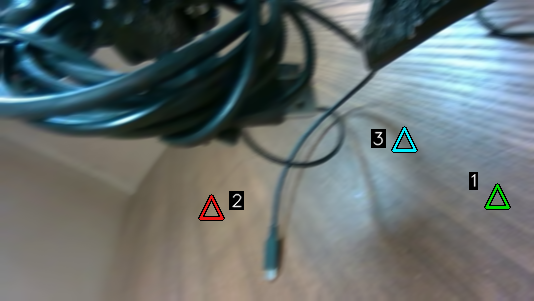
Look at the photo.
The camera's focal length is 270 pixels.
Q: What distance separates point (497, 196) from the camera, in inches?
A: Roughly 5.0 in.
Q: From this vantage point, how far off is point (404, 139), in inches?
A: 7.2 in.
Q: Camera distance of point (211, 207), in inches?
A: Looks like 13.8 in.
